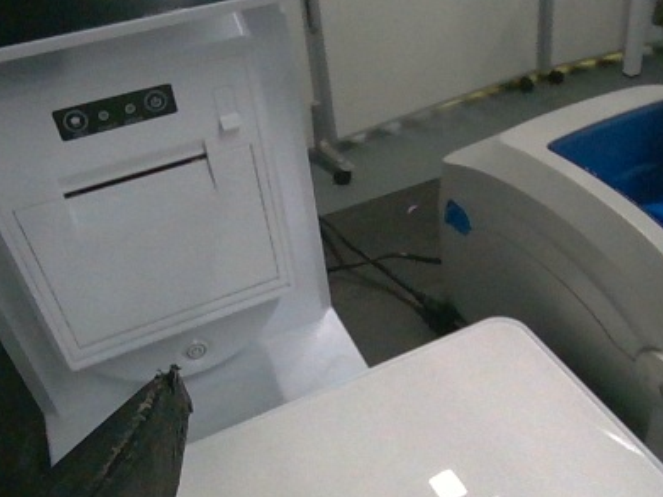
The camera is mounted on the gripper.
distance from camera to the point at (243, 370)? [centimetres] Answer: 41.7 centimetres or so.
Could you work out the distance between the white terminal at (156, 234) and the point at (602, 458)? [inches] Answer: It's about 9.5 inches.
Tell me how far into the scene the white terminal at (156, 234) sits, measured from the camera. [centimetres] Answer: Depth: 34.3 centimetres.
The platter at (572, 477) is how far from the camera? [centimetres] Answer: It's roughly 31.6 centimetres from the lens.
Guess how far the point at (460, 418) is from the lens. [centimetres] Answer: The depth is 34.6 centimetres.
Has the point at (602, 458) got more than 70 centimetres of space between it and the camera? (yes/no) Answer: no
